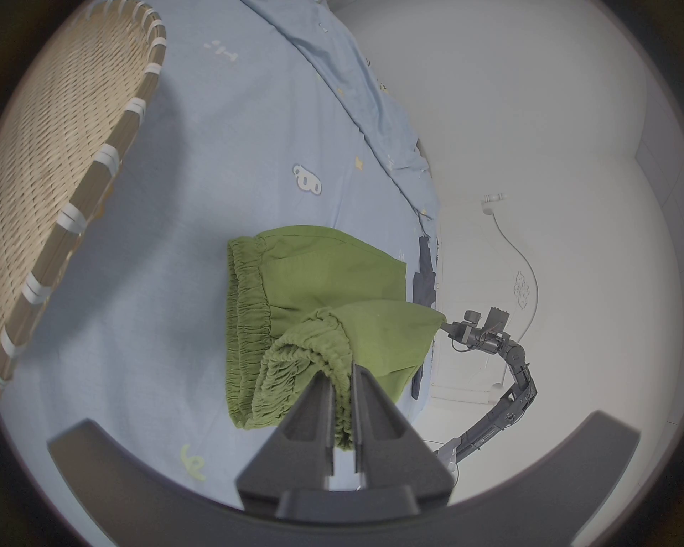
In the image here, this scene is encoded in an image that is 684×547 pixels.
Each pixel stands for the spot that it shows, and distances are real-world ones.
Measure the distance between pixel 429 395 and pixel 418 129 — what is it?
195.1cm

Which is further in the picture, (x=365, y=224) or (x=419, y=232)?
(x=419, y=232)

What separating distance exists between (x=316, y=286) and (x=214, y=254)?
11.7 centimetres

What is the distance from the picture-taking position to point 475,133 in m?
1.08

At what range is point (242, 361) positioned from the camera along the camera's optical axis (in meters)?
0.13

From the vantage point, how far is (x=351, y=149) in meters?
0.34

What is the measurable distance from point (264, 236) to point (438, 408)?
129.5 cm

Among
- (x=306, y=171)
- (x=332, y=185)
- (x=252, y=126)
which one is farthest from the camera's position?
(x=332, y=185)

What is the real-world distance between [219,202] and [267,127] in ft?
0.41

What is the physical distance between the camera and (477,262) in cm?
104.0

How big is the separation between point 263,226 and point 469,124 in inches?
70.64

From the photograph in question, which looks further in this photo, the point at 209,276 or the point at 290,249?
the point at 290,249

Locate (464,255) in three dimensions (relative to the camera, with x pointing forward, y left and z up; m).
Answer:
(1.106, -0.826, 0.123)

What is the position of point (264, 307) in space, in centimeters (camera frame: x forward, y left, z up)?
(14.9, 6.6, -2.9)

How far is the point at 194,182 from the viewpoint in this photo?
0.12m

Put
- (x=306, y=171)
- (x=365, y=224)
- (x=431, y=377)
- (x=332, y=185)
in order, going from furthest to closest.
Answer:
(x=431, y=377) → (x=365, y=224) → (x=332, y=185) → (x=306, y=171)

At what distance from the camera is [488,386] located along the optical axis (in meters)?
0.77

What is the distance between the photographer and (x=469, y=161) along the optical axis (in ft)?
4.17

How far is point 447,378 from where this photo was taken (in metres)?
0.93

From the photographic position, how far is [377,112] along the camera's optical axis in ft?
1.29

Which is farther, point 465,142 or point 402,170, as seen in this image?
point 465,142

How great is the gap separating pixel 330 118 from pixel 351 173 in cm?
11.9

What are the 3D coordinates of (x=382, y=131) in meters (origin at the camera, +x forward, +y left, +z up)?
(0.426, -0.111, 0.391)
